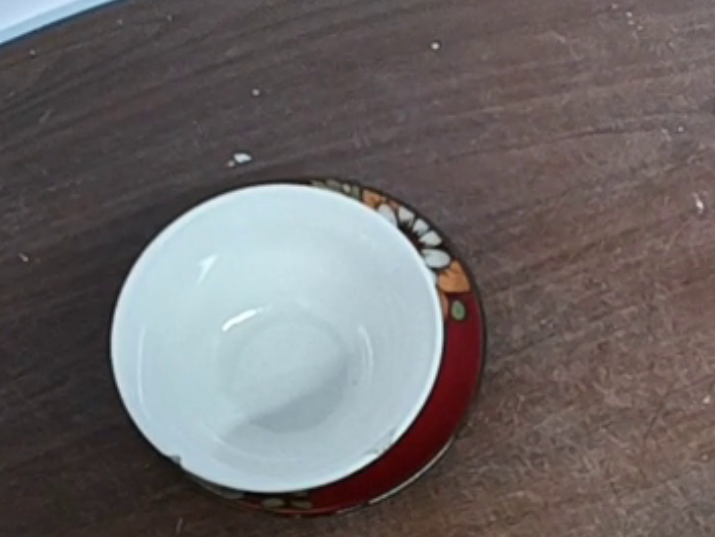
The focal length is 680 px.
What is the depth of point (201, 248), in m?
0.260
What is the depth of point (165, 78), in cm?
38.1
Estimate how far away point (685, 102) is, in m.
0.358
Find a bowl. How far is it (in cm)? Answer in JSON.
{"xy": [272, 343], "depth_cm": 28.2}
